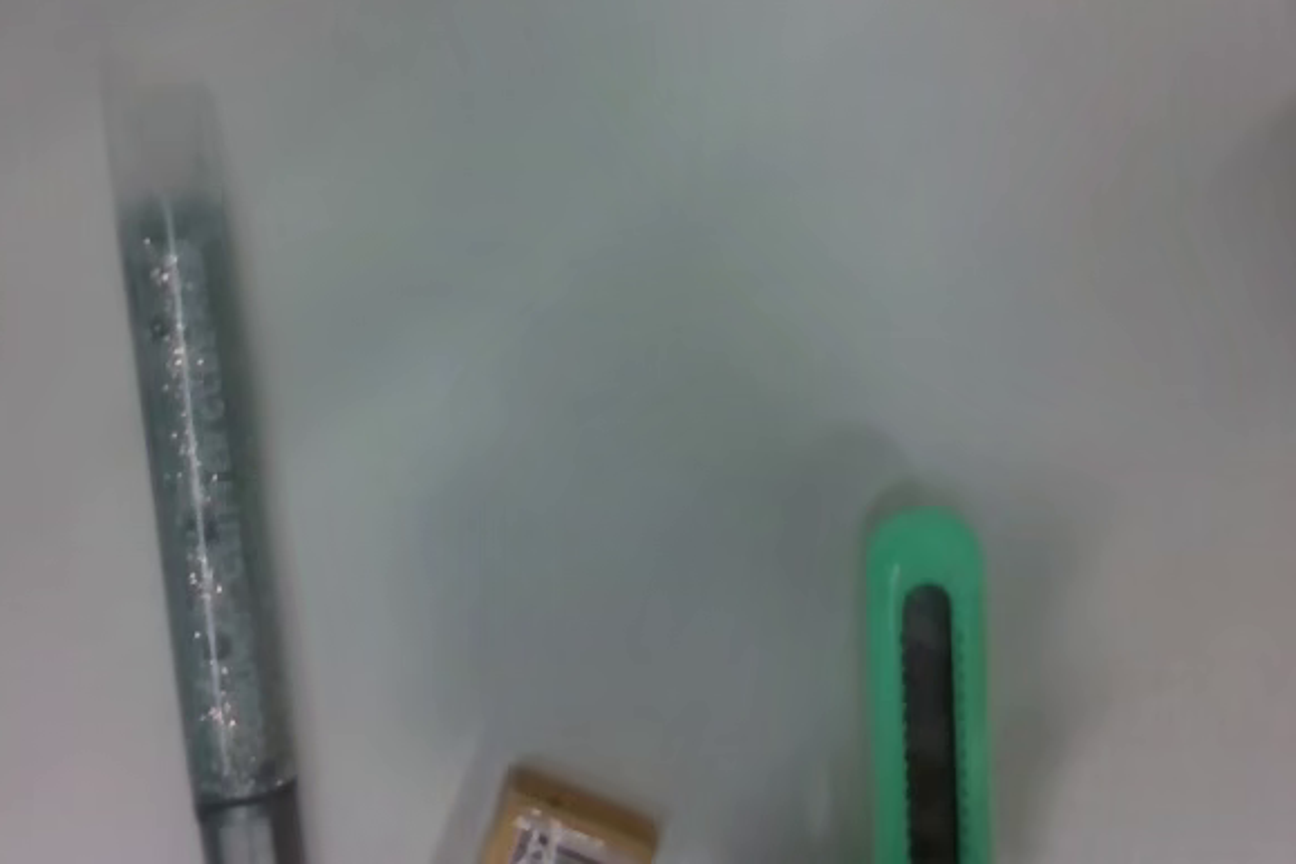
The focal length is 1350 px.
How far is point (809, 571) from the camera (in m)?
0.190
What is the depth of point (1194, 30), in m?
0.191
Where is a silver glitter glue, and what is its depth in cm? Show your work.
Location: (180, 271)
Opposite edges: (153, 483), (257, 469)
Size in pixels = √((257 - 153)² + (483 - 469)²) = 105 px
Actual size ≈ 1.4 cm
Distance from the camera = focal length · actual size / size in pixels = 1350 · 1.4 / 105 = 18.0 cm
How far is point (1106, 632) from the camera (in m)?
0.188
